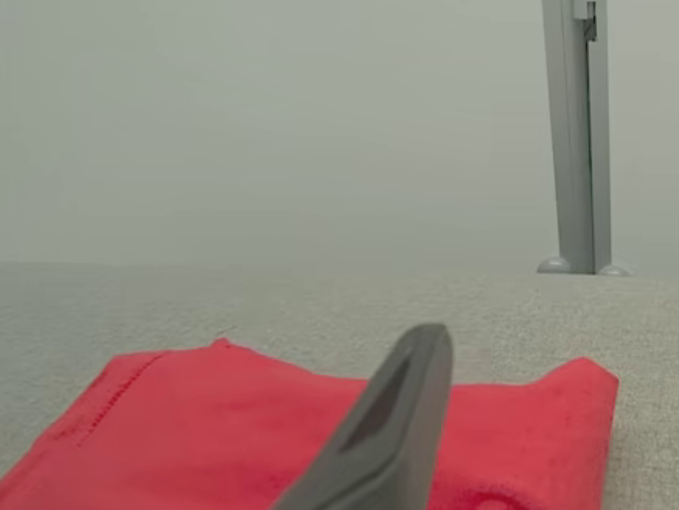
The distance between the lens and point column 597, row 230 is seventy-six centimetres.
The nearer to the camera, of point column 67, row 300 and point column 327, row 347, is point column 327, row 347.
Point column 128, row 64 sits ninety-five centimetres from the camera.
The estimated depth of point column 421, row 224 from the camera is eighty-six centimetres.
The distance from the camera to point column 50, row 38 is ninety-eight centimetres.
